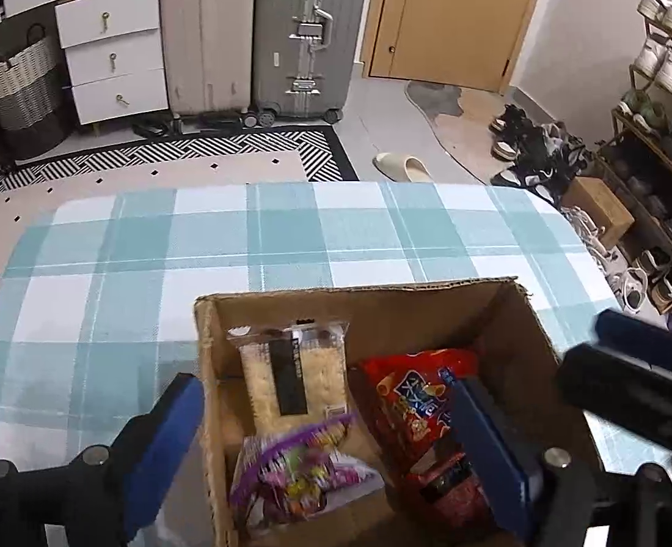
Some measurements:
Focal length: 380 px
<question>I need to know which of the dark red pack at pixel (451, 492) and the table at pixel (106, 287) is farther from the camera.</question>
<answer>table</answer>
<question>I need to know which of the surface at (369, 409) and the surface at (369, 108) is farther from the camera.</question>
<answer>surface at (369, 108)</answer>
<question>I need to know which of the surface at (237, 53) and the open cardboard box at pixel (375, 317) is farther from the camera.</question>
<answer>surface at (237, 53)</answer>
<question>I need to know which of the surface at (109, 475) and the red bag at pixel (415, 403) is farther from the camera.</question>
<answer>red bag at pixel (415, 403)</answer>
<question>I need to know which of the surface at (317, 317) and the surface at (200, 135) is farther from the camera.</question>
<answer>surface at (200, 135)</answer>
